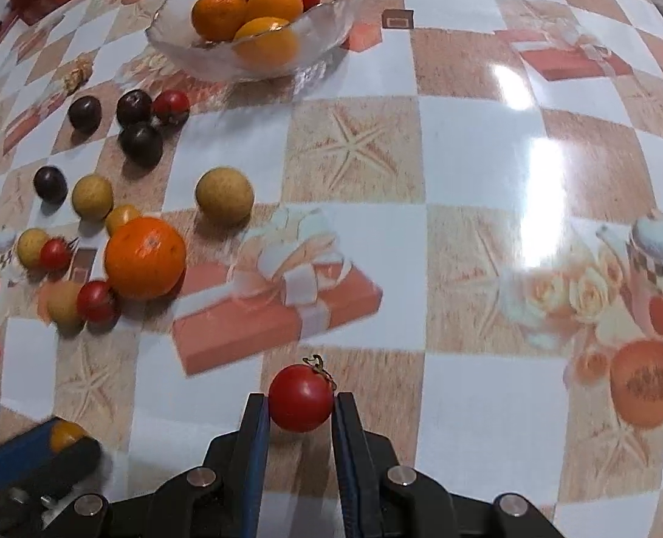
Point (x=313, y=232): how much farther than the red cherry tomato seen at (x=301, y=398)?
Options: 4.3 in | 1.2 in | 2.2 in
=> 2.2 in
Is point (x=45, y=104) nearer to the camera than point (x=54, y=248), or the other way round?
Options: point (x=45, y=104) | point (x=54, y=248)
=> point (x=54, y=248)
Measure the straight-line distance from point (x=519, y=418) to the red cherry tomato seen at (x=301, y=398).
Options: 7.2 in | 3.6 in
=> 3.6 in
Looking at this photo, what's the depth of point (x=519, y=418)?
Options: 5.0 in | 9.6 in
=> 5.0 in
